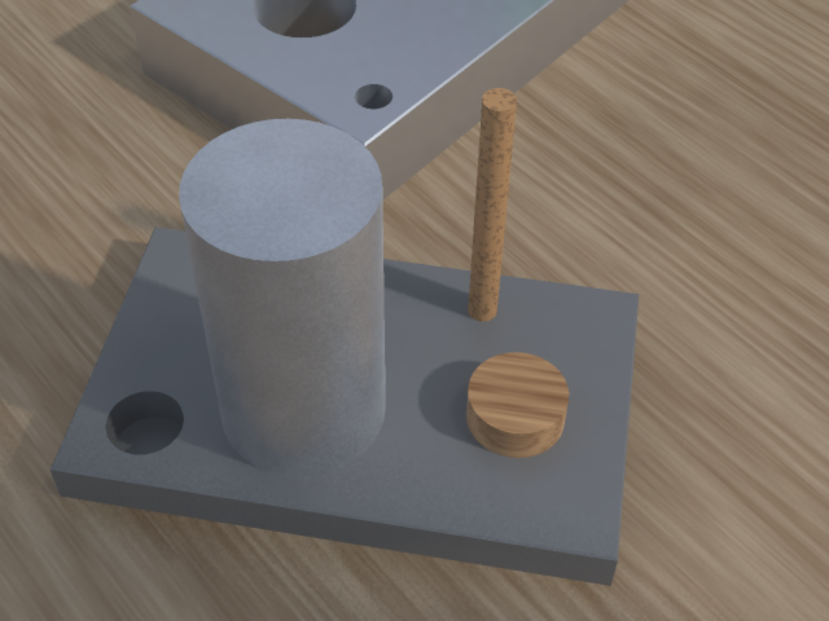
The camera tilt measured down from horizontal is 50 deg.
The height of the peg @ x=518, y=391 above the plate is 0.4 in.
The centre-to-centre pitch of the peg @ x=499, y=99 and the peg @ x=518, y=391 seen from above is 1.2 in.
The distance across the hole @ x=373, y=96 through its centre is 0.4 in.
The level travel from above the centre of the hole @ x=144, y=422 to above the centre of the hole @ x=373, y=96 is 4.1 in.
